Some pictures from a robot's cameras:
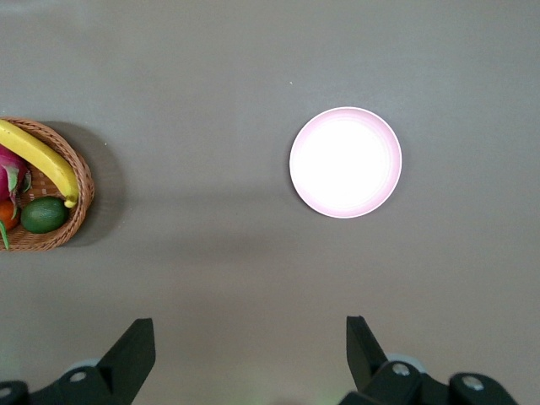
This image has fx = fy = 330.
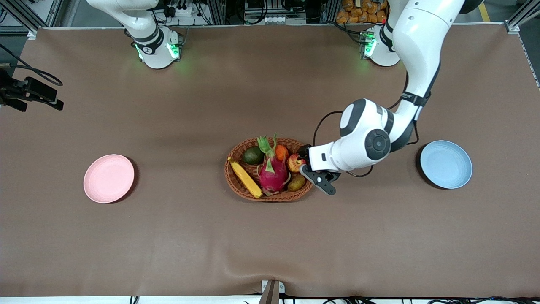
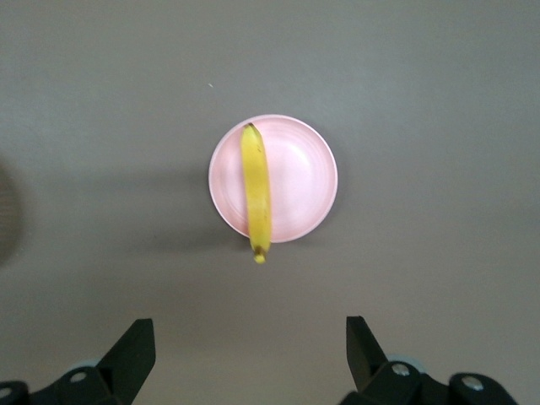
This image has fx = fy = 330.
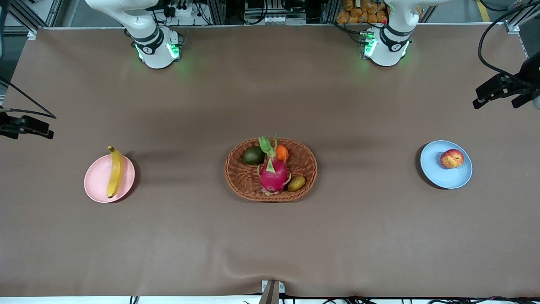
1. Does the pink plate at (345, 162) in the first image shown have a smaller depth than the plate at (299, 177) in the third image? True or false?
False
